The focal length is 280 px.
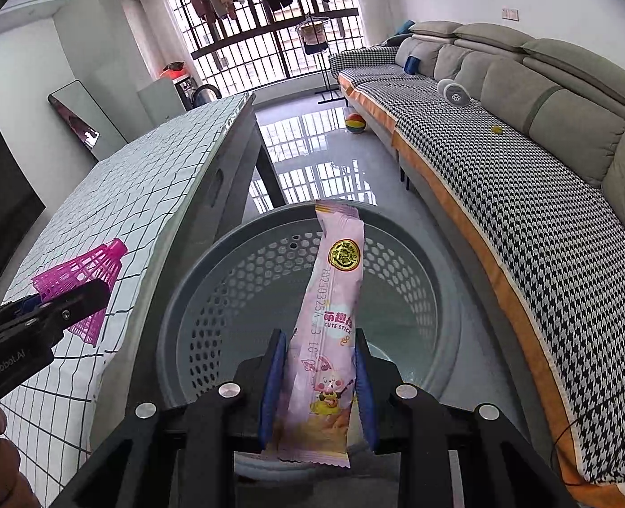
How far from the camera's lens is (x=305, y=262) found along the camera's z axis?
343 mm

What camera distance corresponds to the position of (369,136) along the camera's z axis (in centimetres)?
200.7

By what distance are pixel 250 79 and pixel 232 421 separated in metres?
4.22

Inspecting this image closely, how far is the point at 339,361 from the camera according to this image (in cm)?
9.7

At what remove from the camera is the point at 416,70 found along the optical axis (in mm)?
1715

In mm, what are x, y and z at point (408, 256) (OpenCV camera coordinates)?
(86, 1, 237)

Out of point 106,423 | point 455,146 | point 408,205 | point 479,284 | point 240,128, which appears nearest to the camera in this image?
point 106,423

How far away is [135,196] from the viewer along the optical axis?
0.41 meters

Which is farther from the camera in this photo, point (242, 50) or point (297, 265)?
point (242, 50)

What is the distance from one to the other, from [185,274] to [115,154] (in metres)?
1.03

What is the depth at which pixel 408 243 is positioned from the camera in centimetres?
22.8

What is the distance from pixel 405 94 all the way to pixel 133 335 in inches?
64.07

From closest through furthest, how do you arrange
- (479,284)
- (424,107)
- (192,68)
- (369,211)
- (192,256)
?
(369,211) < (192,256) < (479,284) < (424,107) < (192,68)

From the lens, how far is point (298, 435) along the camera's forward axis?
0.271 ft

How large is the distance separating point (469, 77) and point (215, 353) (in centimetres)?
173.8

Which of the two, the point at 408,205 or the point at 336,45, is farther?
the point at 336,45

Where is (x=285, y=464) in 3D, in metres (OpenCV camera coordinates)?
(-0.017, 0.122, 0.127)

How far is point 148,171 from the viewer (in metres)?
0.50

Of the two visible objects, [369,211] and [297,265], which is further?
[297,265]

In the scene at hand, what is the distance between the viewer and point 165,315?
23.8cm

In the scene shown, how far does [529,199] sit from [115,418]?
899 mm

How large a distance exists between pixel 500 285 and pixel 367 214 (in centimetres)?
49.6

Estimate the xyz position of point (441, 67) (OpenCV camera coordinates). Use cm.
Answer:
(87.8, -132.2, 143.9)
